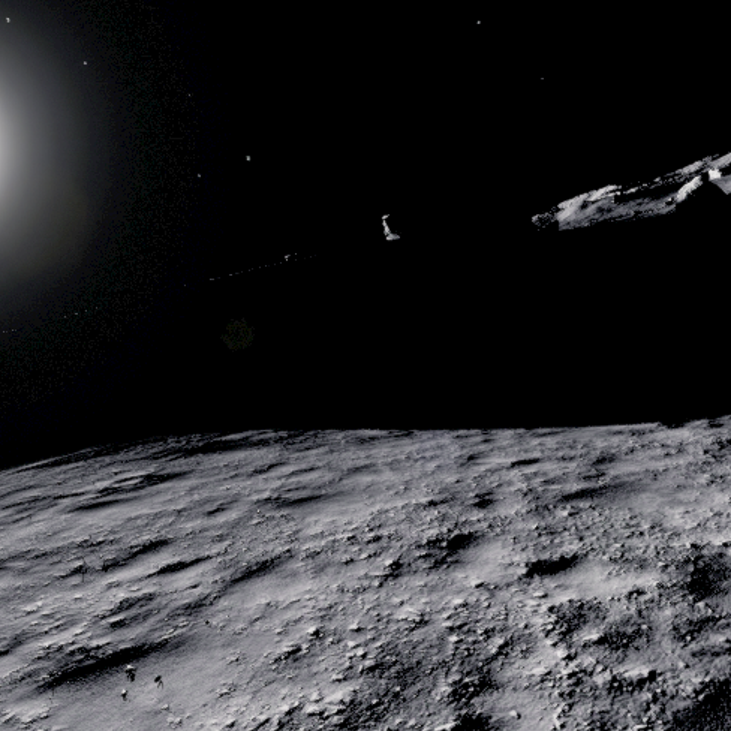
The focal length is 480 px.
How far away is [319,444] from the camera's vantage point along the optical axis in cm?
1204

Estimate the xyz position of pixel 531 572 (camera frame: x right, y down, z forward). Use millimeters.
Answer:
(1509, 1966, 4507)

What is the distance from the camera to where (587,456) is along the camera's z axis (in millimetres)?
8644

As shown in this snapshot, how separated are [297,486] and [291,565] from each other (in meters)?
3.35

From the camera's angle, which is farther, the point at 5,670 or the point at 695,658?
the point at 5,670

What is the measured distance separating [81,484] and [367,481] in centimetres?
702

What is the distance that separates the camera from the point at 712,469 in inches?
284

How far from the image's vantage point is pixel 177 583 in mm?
5050

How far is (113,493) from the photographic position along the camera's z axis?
9.26 metres

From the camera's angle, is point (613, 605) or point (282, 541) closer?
point (613, 605)

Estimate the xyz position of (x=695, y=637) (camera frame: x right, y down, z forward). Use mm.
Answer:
(2189, 1854, 3336)

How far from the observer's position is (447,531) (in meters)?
5.74

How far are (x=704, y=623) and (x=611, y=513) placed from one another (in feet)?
8.00

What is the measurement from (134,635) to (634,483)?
651cm

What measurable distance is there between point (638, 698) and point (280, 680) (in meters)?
2.21

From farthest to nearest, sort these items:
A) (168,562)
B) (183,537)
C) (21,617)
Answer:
(183,537)
(168,562)
(21,617)

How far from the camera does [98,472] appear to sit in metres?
11.6

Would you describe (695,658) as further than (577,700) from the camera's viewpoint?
Yes

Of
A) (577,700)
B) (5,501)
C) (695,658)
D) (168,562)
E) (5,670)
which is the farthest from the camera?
(5,501)

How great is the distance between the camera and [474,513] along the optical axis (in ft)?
20.6

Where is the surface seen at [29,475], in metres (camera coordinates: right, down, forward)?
(-9.78, 3.30, 12.91)

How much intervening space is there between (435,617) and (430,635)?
255 mm

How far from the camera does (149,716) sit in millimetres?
2951
